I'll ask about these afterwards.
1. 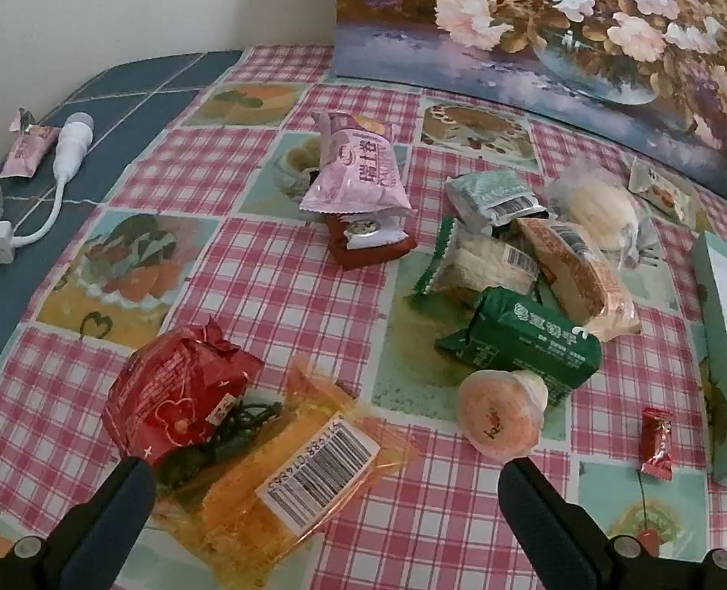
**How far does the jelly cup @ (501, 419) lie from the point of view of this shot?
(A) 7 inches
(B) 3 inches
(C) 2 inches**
A

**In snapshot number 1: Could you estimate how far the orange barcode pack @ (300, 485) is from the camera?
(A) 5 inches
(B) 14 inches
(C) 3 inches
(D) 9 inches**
A

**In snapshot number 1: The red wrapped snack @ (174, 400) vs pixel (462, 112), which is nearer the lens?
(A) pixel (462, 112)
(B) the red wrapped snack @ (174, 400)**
B

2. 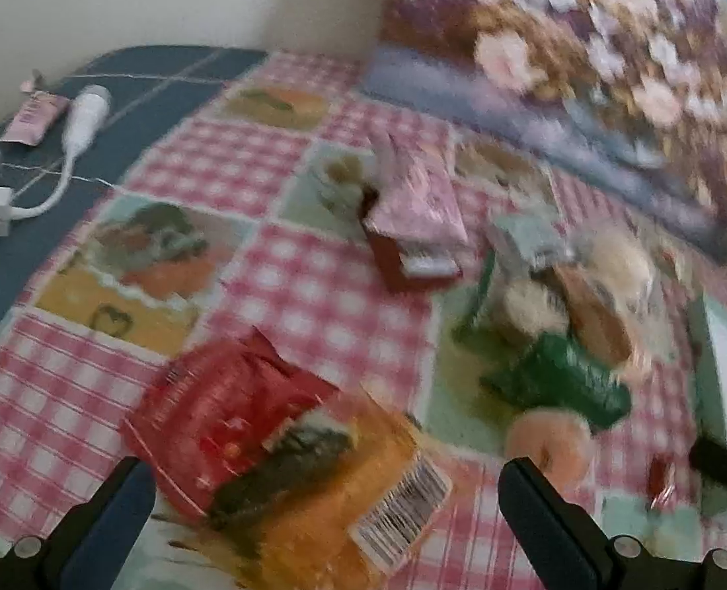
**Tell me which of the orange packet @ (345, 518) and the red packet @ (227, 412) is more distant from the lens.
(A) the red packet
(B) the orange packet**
A

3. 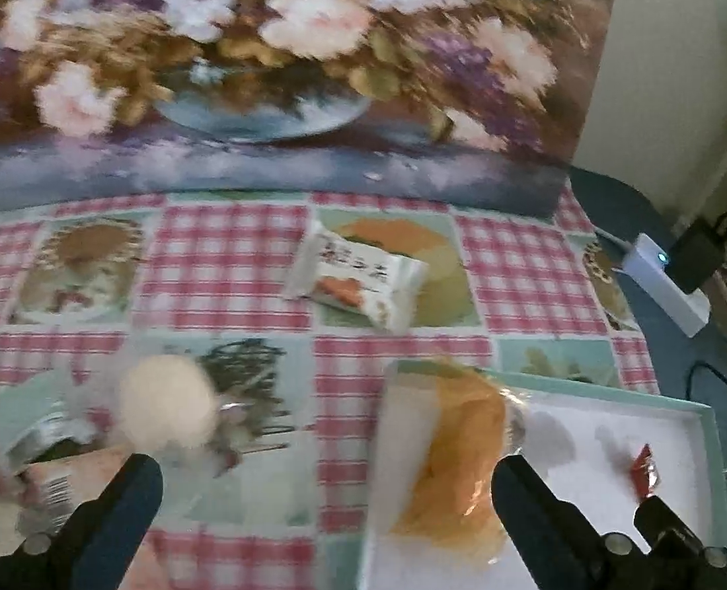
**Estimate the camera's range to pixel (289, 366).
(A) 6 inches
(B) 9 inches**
B

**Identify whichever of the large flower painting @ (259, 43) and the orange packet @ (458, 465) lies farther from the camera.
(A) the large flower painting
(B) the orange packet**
A

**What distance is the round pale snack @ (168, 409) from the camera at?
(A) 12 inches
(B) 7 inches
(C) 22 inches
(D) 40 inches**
B

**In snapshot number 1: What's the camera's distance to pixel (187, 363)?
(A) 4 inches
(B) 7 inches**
B

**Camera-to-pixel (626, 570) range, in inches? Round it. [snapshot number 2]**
2 inches

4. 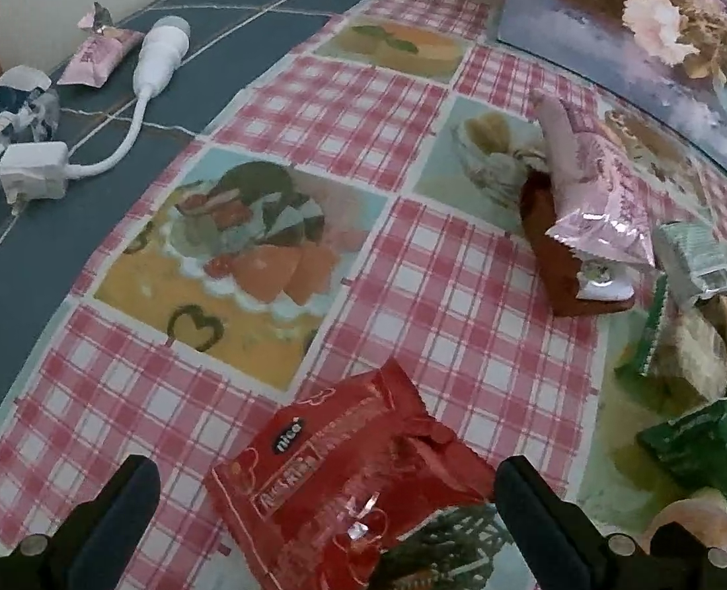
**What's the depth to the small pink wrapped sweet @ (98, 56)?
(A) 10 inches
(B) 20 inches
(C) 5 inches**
A

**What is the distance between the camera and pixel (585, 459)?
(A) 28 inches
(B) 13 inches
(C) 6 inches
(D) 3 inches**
C

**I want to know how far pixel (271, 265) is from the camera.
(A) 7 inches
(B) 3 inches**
A

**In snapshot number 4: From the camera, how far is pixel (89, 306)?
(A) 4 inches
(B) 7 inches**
B

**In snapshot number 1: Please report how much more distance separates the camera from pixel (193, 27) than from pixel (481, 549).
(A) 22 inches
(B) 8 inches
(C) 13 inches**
C

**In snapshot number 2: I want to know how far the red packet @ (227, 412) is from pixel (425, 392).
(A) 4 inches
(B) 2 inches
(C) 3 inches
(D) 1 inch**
A

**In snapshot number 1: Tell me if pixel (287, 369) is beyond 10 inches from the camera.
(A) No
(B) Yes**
A

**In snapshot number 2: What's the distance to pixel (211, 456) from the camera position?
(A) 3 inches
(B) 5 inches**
B

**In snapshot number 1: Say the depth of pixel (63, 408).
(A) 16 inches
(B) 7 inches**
B

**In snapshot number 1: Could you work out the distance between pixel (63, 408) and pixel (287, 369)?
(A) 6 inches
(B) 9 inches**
A

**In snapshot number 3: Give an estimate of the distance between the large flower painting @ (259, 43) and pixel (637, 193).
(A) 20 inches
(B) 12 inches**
A

